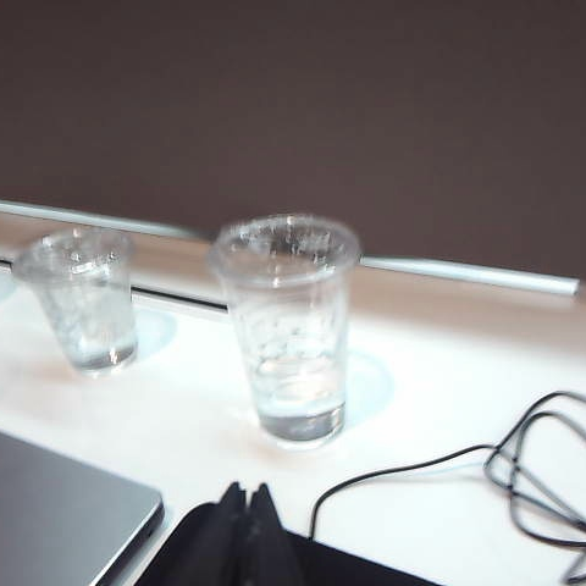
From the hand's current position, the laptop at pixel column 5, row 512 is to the left.
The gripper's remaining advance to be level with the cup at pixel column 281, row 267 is 23 centimeters.
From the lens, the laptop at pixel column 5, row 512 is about 34 centimeters away.
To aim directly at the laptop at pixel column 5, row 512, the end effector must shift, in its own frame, down.
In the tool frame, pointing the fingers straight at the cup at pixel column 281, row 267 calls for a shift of 1 centimeter left and 8 centimeters down.
